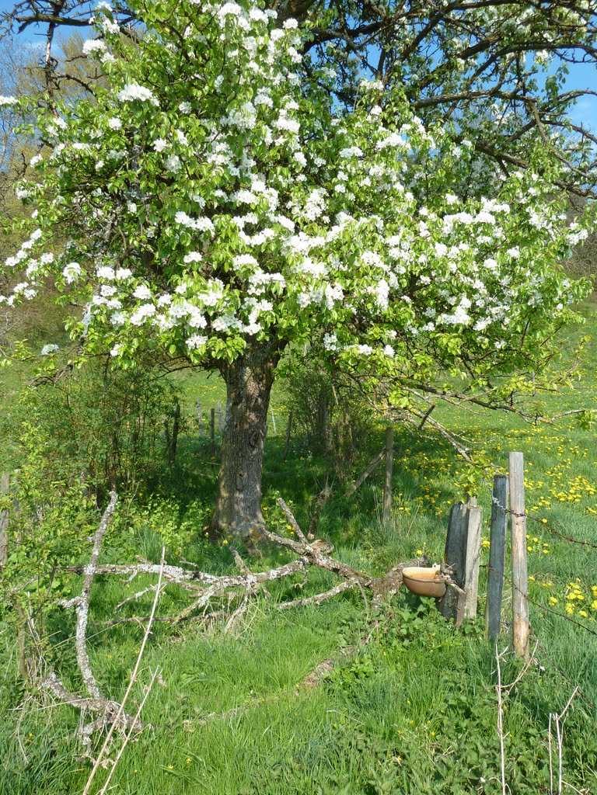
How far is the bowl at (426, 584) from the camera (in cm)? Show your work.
Endpoints: (403, 582), (445, 582)
Real size ≈ 38.2 cm
Apparent size = 445 - 403 = 42 px
Focal length ≈ 510 px
Depth = focal length × real size / apparent size = 510 × 38.2 / 42 = 463.9 cm
